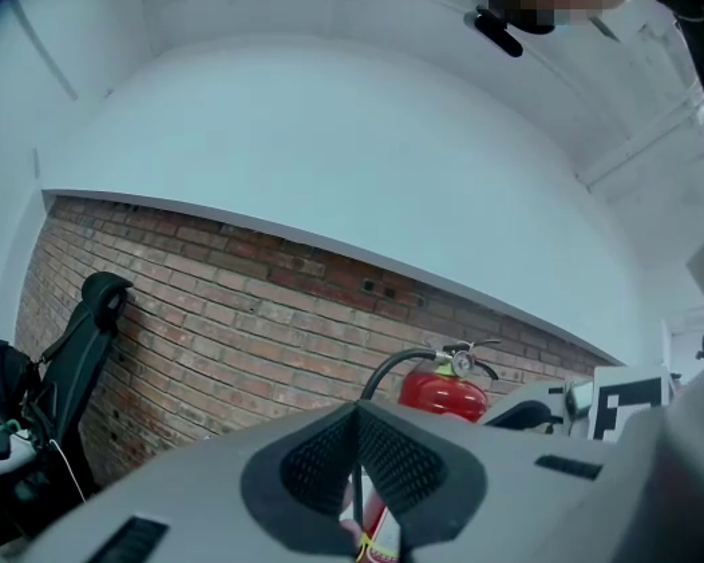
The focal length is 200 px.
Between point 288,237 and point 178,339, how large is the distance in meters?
0.501

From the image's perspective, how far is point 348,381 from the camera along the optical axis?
58.1cm

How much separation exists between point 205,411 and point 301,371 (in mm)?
353

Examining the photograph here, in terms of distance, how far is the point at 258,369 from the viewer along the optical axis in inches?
21.73

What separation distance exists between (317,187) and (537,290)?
87.6cm

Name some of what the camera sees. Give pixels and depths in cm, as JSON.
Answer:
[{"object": "extinguisher", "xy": [442, 393], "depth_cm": 21.9}]

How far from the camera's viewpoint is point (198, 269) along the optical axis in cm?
60.7

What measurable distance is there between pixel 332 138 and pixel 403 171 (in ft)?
0.912

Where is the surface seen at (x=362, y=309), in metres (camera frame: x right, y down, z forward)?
(0.033, 0.091, 0.651)

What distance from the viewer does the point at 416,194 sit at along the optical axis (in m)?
0.632

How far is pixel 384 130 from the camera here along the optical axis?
27.75 inches

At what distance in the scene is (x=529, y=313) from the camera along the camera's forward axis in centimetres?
59.3

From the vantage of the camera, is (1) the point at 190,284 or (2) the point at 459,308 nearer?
(1) the point at 190,284

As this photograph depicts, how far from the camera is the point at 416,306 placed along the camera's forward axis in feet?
2.231

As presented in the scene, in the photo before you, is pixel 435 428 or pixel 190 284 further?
pixel 190 284

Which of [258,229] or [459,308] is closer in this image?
[258,229]

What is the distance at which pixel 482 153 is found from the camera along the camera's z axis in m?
0.781

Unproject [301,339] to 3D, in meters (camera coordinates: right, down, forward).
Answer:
(-0.156, 0.177, 0.598)
